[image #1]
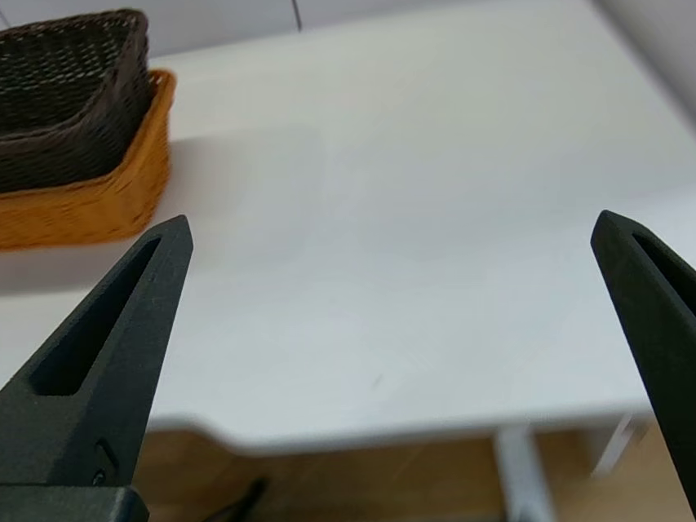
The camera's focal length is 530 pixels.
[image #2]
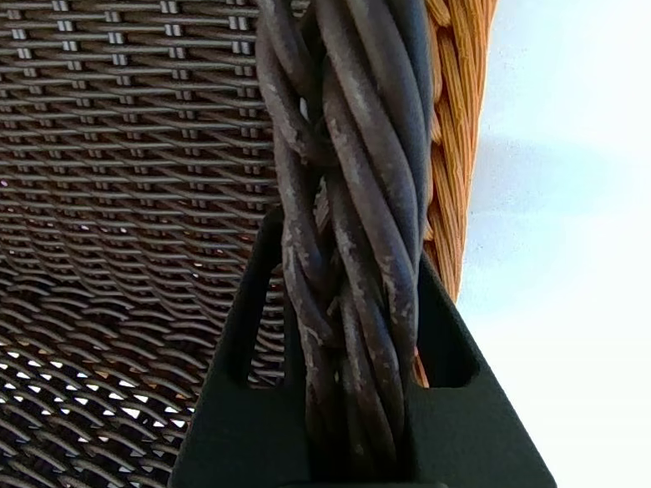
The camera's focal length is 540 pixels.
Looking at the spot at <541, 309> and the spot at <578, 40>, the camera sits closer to the spot at <578, 40>.
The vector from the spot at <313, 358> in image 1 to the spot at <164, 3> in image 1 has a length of 56.6 centimetres.
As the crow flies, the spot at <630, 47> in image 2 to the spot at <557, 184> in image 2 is 5.9 centimetres.
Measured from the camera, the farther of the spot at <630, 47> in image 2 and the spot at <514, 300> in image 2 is the spot at <514, 300> in image 2.
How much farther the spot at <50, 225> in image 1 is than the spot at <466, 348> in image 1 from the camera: 10.0 centimetres.
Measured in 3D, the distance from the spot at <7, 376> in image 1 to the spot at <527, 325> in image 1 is 38.4 centimetres.
